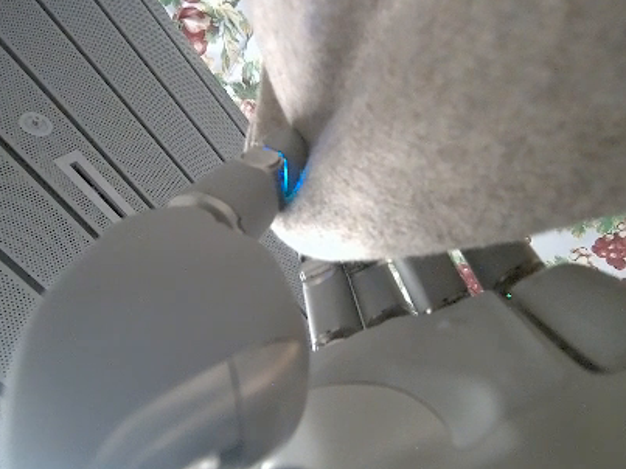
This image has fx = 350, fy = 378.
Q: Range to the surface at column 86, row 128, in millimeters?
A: 1242 mm
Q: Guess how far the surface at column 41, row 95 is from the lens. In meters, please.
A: 1.176 m
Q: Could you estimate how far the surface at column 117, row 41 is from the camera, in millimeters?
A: 1408 mm
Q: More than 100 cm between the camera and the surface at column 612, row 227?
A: no
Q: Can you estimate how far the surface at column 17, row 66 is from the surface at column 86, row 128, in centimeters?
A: 22.7 cm
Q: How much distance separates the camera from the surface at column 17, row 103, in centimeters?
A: 112.6 cm
